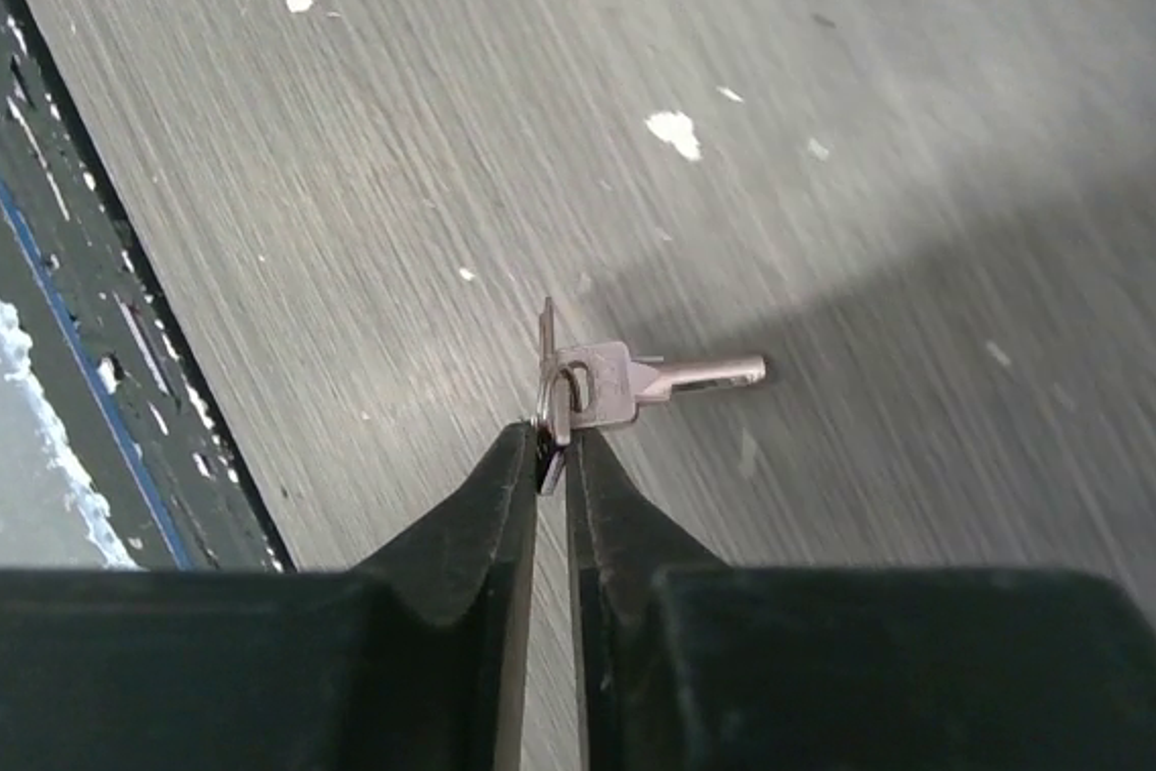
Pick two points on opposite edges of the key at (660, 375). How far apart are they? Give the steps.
Real span ≈ 3.5 cm
Opposite edges: (581, 389), (764, 358)
Apparent span = √((764 - 581)² + (389 - 358)²) = 186 px
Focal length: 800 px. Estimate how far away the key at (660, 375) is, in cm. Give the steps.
Depth = focal length · real span / apparent span = 800 · 3.5 / 186 = 15.1 cm
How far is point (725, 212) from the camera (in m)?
0.148
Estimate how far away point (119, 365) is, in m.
0.300
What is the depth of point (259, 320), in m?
0.241
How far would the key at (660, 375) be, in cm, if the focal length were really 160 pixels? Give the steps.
Depth = focal length · real span / apparent span = 160 · 3.5 / 186 = 3.0 cm
